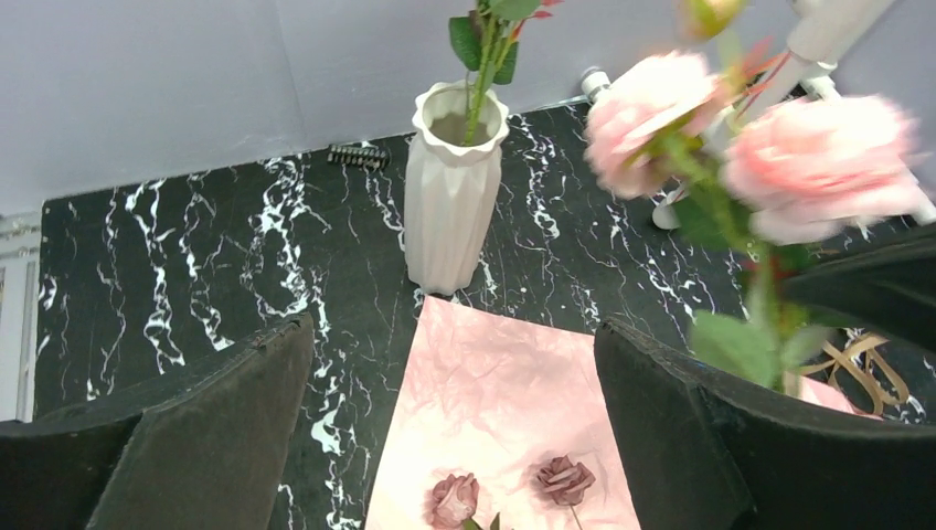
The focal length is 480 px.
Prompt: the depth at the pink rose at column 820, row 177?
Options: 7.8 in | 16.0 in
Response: 7.8 in

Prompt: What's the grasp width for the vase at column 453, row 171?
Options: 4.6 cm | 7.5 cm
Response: 7.5 cm

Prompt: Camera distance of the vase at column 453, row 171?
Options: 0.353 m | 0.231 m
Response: 0.353 m

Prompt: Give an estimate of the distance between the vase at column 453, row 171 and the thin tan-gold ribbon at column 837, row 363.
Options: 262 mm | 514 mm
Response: 514 mm

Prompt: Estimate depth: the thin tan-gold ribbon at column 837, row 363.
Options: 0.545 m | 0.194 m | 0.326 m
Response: 0.545 m

